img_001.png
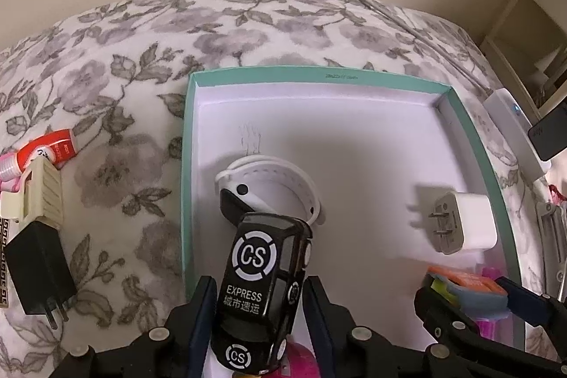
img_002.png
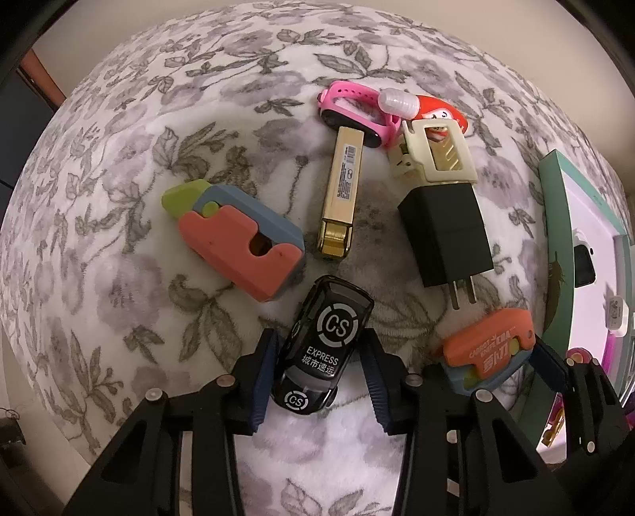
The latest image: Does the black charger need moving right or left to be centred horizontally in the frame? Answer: left
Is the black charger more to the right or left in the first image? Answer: left
